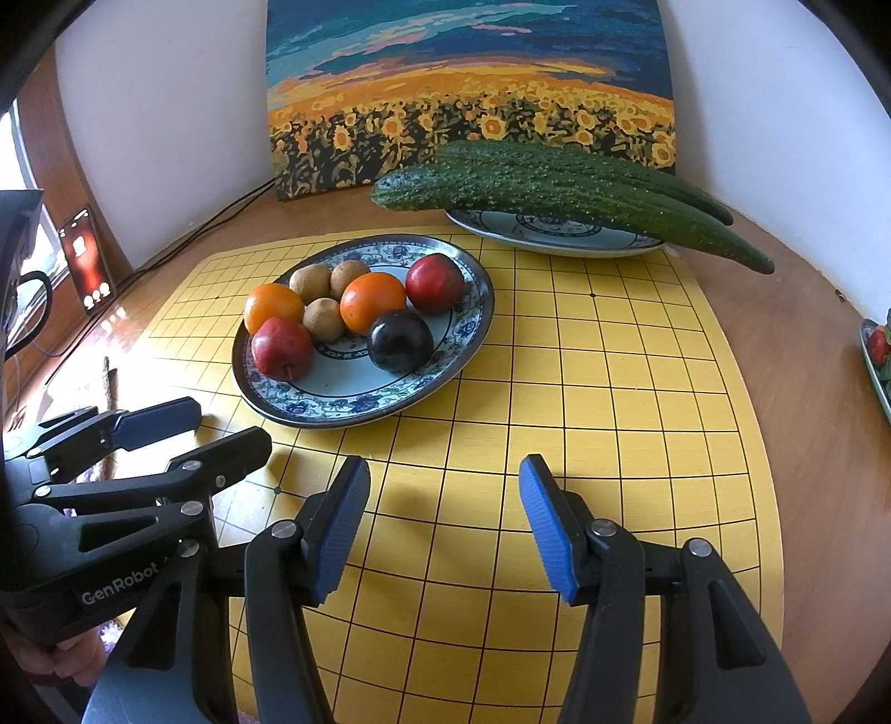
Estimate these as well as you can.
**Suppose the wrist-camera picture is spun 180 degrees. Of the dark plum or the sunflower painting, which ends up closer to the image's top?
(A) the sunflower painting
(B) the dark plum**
B

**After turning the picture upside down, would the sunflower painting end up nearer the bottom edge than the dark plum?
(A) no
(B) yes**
B

